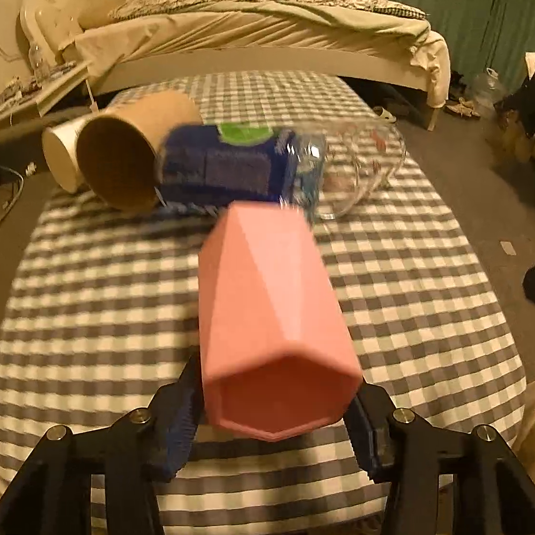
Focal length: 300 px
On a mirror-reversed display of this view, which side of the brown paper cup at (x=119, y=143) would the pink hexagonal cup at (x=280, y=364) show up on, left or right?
left
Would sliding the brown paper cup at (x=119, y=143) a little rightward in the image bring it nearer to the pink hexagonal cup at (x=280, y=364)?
yes
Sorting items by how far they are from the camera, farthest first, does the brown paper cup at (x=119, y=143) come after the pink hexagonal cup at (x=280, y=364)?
no
